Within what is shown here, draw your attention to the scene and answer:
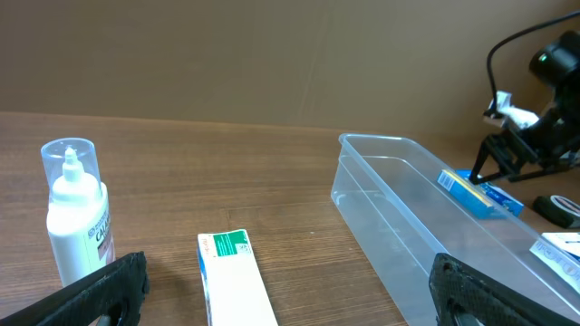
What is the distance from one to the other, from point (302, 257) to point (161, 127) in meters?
0.372

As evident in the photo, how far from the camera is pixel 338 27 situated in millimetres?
569

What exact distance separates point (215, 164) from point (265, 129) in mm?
187

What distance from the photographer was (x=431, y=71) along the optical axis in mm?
689

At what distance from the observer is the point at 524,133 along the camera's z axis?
1.376ft

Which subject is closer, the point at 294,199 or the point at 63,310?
the point at 63,310

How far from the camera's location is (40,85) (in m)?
0.480

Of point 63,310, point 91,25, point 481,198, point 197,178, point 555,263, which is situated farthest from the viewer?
point 91,25

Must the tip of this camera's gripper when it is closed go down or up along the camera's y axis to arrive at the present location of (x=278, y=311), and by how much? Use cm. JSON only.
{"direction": "down", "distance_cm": 10.3}

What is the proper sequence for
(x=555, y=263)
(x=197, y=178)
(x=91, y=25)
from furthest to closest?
(x=91, y=25) > (x=197, y=178) > (x=555, y=263)

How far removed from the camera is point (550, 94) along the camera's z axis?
0.842 m

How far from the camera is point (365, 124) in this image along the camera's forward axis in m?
0.722

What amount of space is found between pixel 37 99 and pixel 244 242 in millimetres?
464

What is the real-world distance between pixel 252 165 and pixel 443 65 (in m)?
0.525

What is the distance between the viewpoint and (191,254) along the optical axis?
30.8 cm

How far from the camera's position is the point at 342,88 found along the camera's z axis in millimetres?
646

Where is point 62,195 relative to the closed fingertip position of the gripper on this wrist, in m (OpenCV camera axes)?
(-0.149, -0.013, 0.096)

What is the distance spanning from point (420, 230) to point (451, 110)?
0.635m

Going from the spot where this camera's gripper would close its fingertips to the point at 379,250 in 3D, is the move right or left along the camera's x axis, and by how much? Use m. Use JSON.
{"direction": "right", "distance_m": 0.101}

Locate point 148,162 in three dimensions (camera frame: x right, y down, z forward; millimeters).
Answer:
(-213, -2, 438)

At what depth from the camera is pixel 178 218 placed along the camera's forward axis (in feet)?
1.147

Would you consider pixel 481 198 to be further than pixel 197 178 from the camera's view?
No

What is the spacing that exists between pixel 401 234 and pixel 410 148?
186 millimetres

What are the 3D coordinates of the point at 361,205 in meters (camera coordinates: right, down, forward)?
(0.088, 0.052, 0.369)

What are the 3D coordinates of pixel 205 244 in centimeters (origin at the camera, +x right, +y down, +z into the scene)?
(-8.4, 7.9, 28.6)

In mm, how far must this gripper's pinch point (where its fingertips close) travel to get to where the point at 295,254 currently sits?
251
